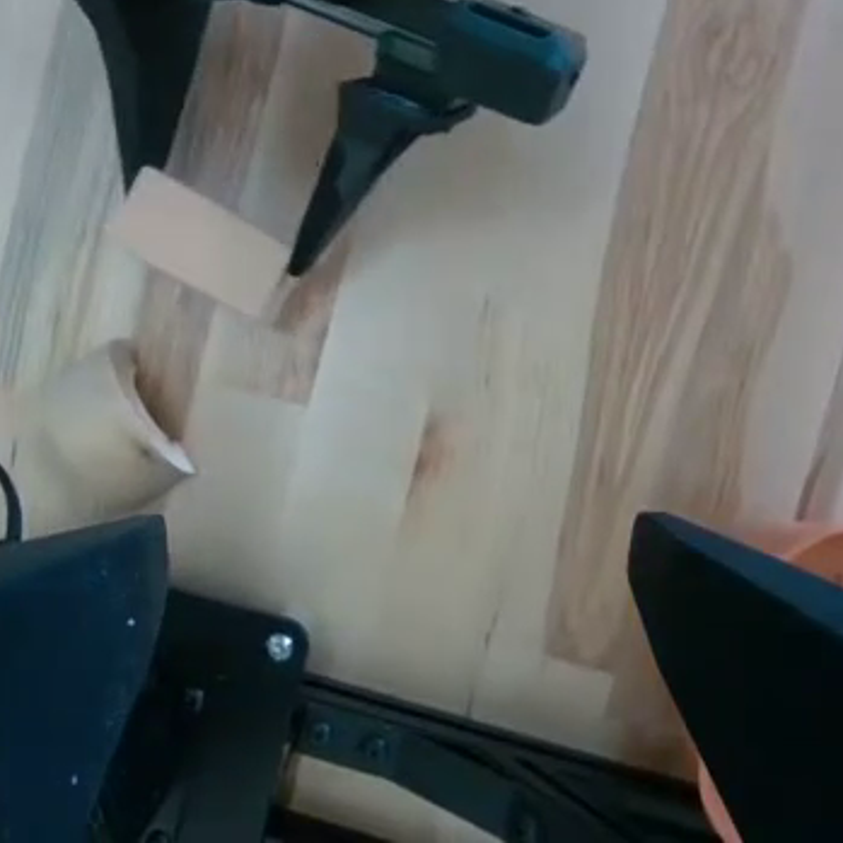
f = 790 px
lateral offset of the small pale natural wood block at column 199, row 242 from the gripper fingers? Round it.
6 centimetres to the left
Quick check: fingertips to the small pale natural wood block at column 199, row 242, along the approach axis, how far? Round it.
roughly 19 centimetres
In the image, to point at the small pale natural wood block at column 199, row 242, up or down for the end effector?
up
